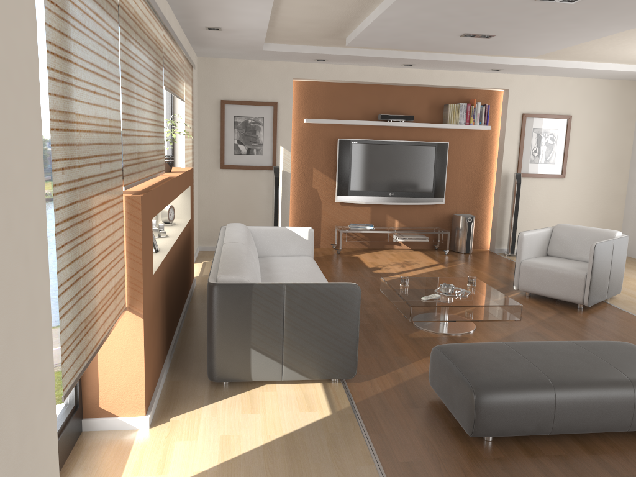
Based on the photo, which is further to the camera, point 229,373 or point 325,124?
point 325,124

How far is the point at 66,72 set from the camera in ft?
5.82

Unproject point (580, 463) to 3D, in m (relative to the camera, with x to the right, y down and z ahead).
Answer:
(1.27, 1.09, 2.66)

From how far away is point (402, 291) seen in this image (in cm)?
454

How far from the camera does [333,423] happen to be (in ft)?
9.69

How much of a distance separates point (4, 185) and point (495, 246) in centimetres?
744

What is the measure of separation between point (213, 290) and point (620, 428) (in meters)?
2.29

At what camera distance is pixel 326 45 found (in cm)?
635

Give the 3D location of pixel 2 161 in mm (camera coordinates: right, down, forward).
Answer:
(-772, -189, 1346)

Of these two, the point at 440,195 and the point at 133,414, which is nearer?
the point at 133,414

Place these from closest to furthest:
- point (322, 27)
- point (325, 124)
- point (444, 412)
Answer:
point (444, 412) → point (322, 27) → point (325, 124)

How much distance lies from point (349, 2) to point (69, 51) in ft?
10.1

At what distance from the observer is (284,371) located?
3.34m

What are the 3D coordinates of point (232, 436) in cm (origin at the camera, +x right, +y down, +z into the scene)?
(-43, 100, 280)

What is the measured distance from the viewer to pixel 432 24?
4.70 metres

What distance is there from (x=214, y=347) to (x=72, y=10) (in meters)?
2.01

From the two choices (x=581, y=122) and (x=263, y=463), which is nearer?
(x=263, y=463)

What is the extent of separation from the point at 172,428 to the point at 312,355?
0.91 m

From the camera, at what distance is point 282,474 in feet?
8.16

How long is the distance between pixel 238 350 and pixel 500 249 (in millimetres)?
5682

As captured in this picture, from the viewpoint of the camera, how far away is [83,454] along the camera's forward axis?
8.51 feet

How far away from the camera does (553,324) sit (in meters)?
4.78

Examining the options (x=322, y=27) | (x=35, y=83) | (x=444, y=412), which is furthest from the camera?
(x=322, y=27)
